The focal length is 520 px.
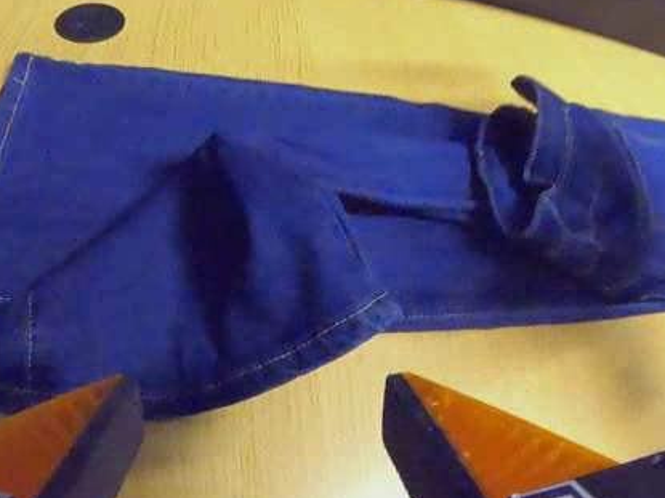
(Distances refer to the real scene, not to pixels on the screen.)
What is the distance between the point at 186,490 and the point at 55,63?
0.305 meters

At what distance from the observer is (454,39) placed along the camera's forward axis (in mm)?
444

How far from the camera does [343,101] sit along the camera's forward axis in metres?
0.340

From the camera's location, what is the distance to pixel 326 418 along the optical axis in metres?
0.236

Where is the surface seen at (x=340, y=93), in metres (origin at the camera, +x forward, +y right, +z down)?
(0.344, 0.007, -0.123)

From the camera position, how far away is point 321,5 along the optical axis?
40.4cm

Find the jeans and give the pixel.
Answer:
[271, 213]

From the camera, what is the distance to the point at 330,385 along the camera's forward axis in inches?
9.66

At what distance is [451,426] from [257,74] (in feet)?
1.009

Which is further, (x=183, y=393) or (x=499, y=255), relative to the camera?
(x=499, y=255)

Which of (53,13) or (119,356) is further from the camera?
(53,13)

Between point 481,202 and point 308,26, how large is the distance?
223mm

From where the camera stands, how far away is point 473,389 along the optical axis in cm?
26.9

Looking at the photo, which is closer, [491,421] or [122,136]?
[491,421]

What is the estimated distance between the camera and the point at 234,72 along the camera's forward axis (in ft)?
1.110

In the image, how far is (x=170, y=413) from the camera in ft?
0.696

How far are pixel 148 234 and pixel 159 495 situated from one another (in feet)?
0.484

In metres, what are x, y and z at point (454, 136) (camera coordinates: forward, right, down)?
(0.349, 0.088, -0.087)
